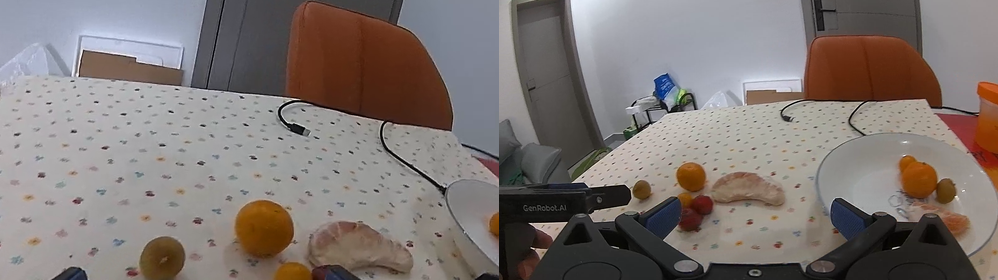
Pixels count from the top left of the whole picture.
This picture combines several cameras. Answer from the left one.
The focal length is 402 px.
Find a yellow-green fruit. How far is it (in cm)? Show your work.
Position in the image: (162, 260)
Endpoints: (144, 277), (179, 242)
Apparent span = sqrt((179 - 144)^2 + (277 - 242)^2) = 49 px
Real span: about 2.9 cm
Depth = focal length * real span / apparent span = 402 * 2.9 / 49 = 23.8 cm
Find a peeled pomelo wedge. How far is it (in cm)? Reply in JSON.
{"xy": [360, 249], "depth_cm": 27.3}
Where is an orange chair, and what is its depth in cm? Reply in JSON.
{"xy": [365, 66], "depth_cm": 75.4}
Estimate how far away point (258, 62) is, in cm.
173.0
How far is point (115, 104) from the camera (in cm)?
45.7
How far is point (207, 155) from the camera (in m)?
0.383
